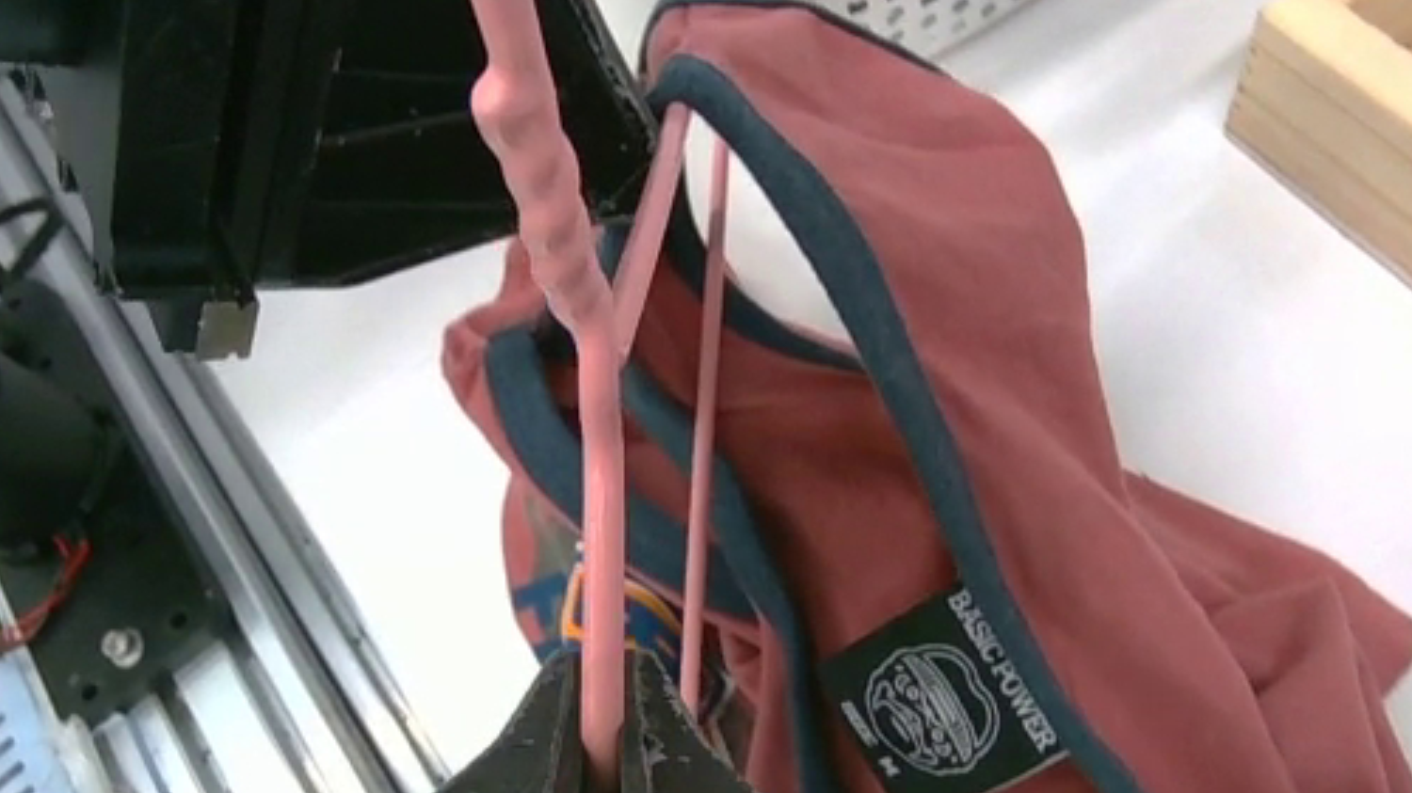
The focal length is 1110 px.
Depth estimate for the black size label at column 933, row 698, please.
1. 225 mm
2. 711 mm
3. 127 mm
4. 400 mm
1. 225 mm
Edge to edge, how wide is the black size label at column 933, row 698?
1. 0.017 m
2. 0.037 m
2. 0.037 m
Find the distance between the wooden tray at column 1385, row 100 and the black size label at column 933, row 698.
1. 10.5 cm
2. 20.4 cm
2. 20.4 cm
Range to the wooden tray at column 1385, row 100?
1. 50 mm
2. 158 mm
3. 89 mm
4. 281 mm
4. 281 mm
